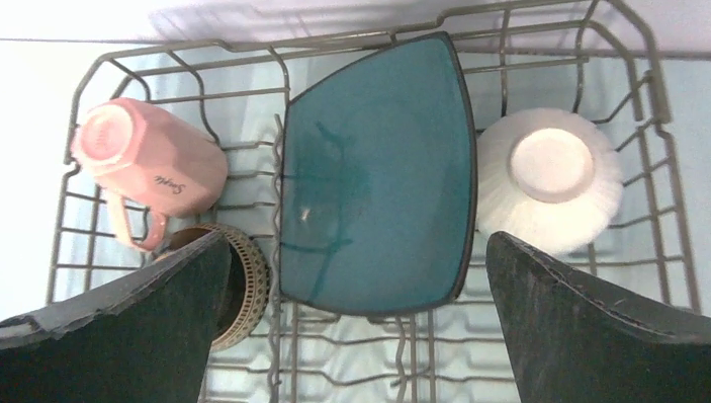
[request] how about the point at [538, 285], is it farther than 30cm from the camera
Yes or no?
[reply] No.
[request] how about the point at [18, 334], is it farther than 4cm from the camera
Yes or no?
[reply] Yes.
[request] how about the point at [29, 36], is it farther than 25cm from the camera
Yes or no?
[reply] Yes.
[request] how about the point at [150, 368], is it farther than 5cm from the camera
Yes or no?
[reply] Yes.
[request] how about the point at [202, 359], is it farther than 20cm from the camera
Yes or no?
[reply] No.
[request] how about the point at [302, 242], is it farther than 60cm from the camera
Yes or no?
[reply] No.
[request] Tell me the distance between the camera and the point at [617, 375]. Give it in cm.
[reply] About 7cm.
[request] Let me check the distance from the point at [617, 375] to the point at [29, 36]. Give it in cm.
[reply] About 64cm.
